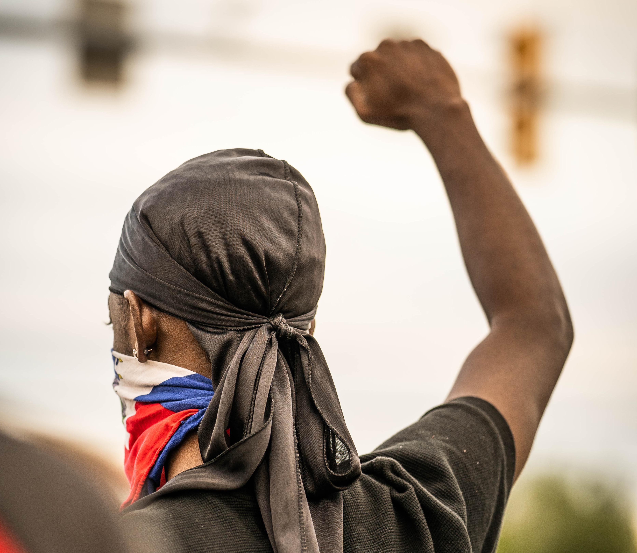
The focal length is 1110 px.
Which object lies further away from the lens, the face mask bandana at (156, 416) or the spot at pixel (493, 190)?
the spot at pixel (493, 190)
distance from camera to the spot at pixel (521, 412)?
113.2 centimeters
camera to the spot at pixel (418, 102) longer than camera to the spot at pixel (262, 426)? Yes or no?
yes
